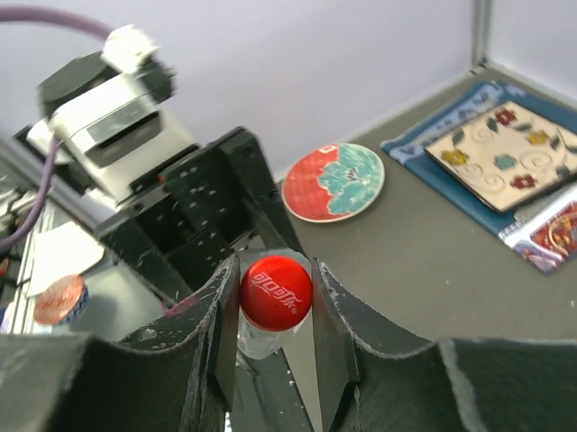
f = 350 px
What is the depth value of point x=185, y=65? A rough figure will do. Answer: Its depth is about 66 centimeters.
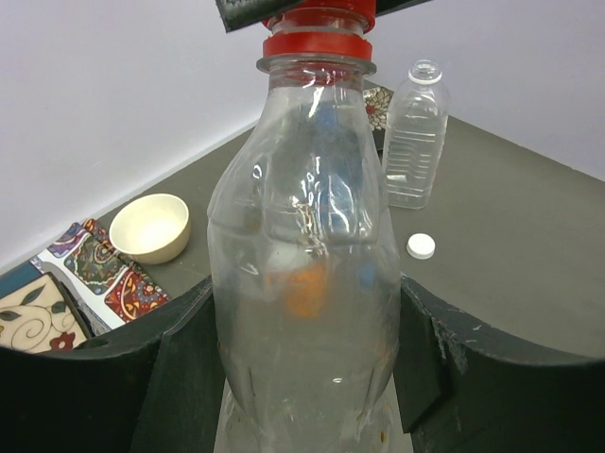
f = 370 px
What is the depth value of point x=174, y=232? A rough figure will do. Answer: Its depth is about 57 centimeters.
